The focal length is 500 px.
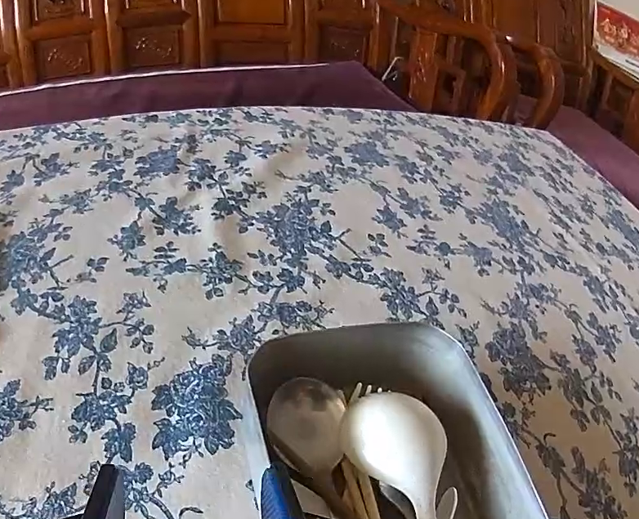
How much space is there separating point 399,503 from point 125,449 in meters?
0.147

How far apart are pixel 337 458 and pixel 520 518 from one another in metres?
0.100

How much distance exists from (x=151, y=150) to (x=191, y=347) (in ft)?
0.956

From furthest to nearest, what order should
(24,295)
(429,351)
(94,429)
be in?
(24,295), (429,351), (94,429)

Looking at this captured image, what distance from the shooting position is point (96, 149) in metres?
0.498

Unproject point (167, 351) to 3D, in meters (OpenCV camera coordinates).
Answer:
(-0.094, 0.057, 0.297)

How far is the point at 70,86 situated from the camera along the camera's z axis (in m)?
1.016

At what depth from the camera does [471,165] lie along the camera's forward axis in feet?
1.995

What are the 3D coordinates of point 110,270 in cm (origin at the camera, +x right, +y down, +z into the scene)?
(-15.3, 0.5, 35.0)

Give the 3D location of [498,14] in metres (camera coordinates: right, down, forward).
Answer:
(0.576, -0.750, 1.338)

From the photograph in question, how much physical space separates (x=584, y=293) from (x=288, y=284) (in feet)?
0.951

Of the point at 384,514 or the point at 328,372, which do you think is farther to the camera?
the point at 328,372

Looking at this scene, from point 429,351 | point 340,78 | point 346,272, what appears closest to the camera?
point 429,351

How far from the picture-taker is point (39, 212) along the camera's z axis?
40.2 centimetres

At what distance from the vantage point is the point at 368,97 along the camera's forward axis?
1076mm

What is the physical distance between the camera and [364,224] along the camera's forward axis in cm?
45.1

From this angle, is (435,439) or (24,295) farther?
(24,295)

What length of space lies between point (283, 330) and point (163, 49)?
1036mm

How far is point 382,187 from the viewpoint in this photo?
20.16 inches

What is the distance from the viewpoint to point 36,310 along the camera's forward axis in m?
0.305

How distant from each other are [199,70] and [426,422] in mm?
1084

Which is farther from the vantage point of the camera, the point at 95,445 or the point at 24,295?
the point at 24,295

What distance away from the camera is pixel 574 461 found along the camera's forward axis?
28.4 centimetres
